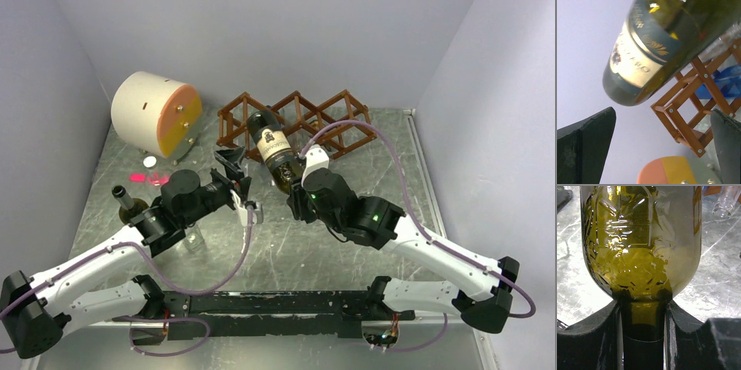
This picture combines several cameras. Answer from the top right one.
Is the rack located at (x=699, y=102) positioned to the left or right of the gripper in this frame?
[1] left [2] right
[2] right

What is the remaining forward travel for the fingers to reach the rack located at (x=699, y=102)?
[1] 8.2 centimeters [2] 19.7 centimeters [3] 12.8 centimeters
[2] 19.7 centimeters

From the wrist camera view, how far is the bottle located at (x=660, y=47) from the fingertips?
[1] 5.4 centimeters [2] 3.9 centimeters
[1] 5.4 centimeters

